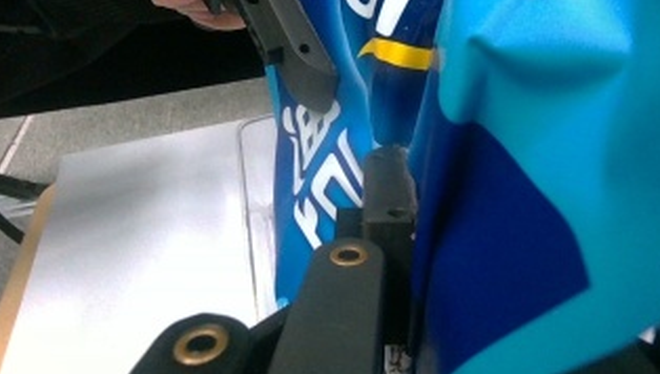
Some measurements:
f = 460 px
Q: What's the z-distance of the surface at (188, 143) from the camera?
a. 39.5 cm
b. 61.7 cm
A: a. 39.5 cm
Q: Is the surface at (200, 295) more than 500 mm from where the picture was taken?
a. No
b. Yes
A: a. No
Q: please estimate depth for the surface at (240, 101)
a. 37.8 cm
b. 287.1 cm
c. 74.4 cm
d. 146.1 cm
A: d. 146.1 cm
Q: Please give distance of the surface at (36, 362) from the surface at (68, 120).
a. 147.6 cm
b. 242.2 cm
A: a. 147.6 cm
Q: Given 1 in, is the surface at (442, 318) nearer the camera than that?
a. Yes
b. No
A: b. No
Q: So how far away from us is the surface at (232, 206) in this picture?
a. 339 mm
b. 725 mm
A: a. 339 mm
